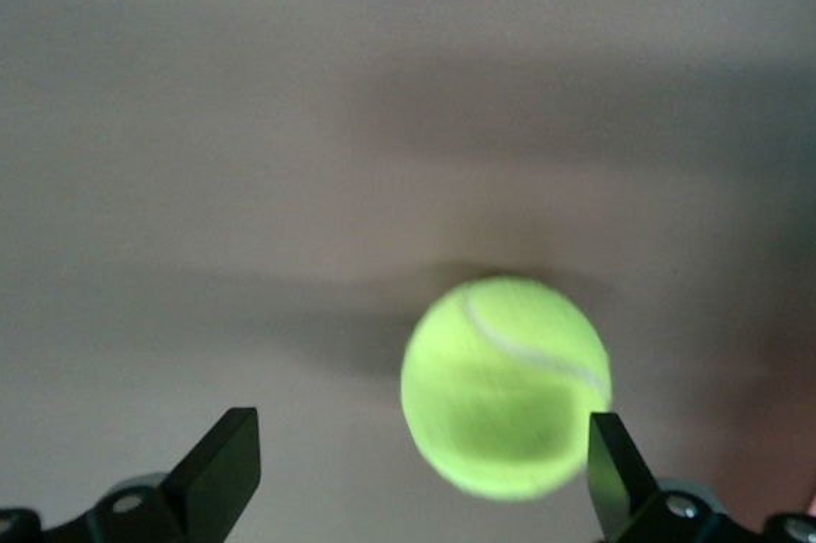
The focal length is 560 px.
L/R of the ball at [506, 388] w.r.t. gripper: right
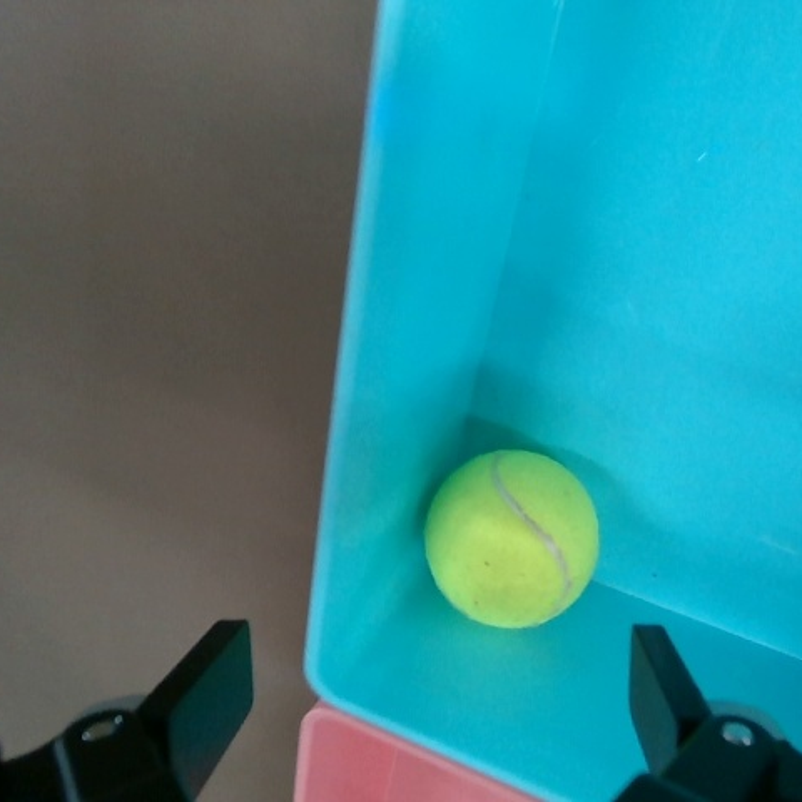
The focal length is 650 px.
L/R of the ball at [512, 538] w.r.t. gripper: right
